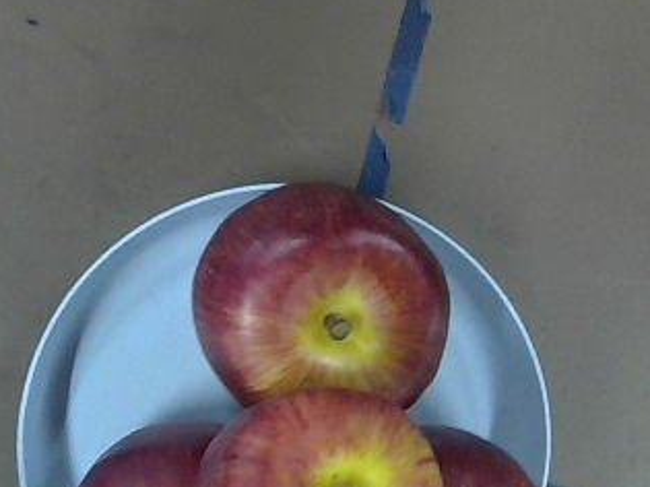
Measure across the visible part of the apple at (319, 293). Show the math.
Real size ≈ 7.4 cm
Endpoints: (194, 292), (448, 296)
Size in pixels = √((448 − 194)² + (296 − 292)²) = 254 px
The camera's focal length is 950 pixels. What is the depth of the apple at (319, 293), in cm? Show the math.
Distance from the camera = focal length × real size ÷ size in pixels = 950 × 7.4 ÷ 254 = 27.7 cm
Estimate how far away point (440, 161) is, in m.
0.33
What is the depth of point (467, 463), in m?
0.29
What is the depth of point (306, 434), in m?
0.23
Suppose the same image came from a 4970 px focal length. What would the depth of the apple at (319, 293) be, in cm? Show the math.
Distance from the camera = focal length × real size ÷ size in pixels = 4970 × 7.4 ÷ 254 = 144.8 cm
